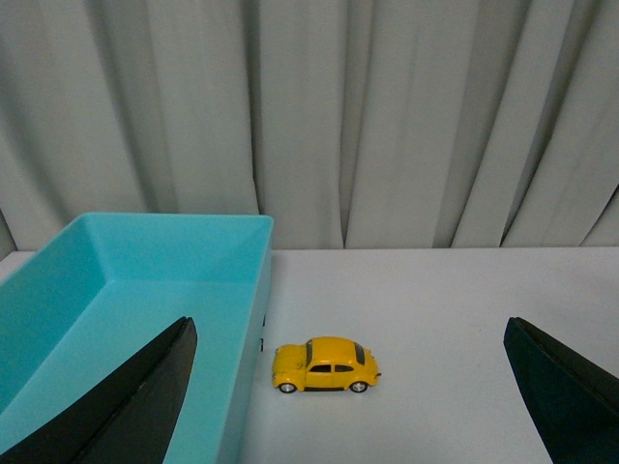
Q: With pixel x increasing to the right, is the teal bin at column 164, row 218's x-coordinate minus the image centre's x positive or negative? Return JSON.
A: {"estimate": "negative"}
Q: Sweeping your eyes across from the left edge, would the teal bin at column 164, row 218 be seen after or before the midpoint? Return JSON.
A: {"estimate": "before"}
